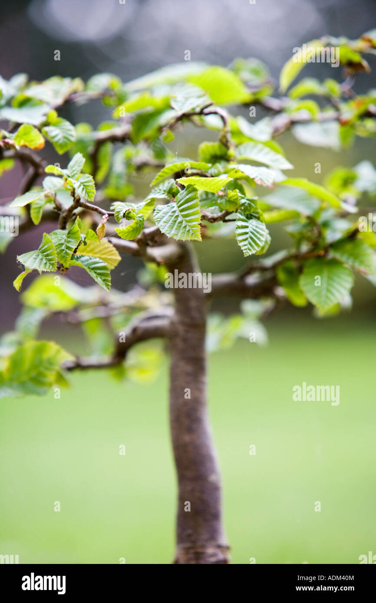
- Looking at this photo, what's the depth of the branch at pixel (131,339)? Tell me briefly.
- Around 21.8 inches.
- Of the green leaf at pixel (166,75) and the spot at (48,244), which is a longer way from the camera? Tell me briefly.
- It's the green leaf at pixel (166,75).
- How far does the serrated leaf at pixel (318,193) lie from the point of view of this shot? Tell me briefly.
- Maybe 17.7 inches.
- Looking at this photo, what's the depth of the spot at (201,430)? Tell me briefly.
- I'd say 20.5 inches.
- how far away is the spot at (197,450) from the serrated leaf at pixel (318,193)
Tell me briefly.
- It's about 7.8 inches.
- Q: distance between the spot at (102,252) and the branch at pixel (131,339)? Tell me briefly.
- Around 6.7 inches, point to point.
- Check whether the spot at (197,450) lies at a greater depth than the spot at (102,252).
- yes
